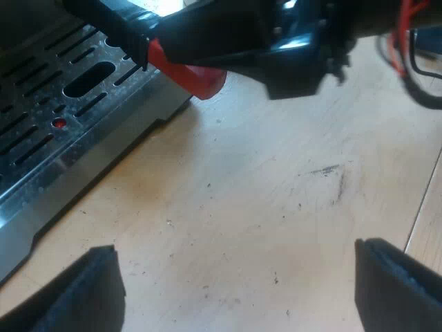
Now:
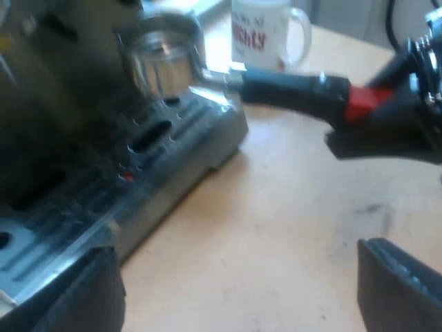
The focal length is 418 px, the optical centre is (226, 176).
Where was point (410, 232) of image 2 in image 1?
[365, 194]
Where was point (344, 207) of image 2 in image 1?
[299, 167]
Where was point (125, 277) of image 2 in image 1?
[57, 240]
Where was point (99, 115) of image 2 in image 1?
[26, 51]
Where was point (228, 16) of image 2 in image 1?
out of view
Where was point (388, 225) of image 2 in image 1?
[343, 187]
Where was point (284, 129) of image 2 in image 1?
[239, 82]
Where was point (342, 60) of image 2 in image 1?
hidden
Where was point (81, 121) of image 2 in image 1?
[4, 57]
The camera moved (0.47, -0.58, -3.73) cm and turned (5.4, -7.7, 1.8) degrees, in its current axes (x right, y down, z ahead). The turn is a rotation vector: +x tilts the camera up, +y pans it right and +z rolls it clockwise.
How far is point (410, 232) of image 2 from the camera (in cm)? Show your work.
In image 1: (365, 194)
Lens distortion: small
Corrected for the turn = (365, 194) rotated by (-5.4, 7.7, -1.8) degrees = (433, 230)
Shift in x = 433 - 410 = 23 px
Pixels from centre = 433 - 226 = 207 px
Depth = (focal length * move right - pixels from centre * move ahead) / shift = (418 * 0.47 - 207 * (-3.73)) / 23 = (196.46 - (-772.11)) / 23 = 968.57 / 23 = 42.1 cm
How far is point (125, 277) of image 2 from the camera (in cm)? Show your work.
In image 1: (57, 240)
Lens distortion: small
Corrected for the turn = (57, 240) rotated by (-5.4, 7.7, -1.8) degrees = (119, 282)
Shift in x = 119 - 125 = -6 px, too small to triangulate
Depth: about 37.9 cm
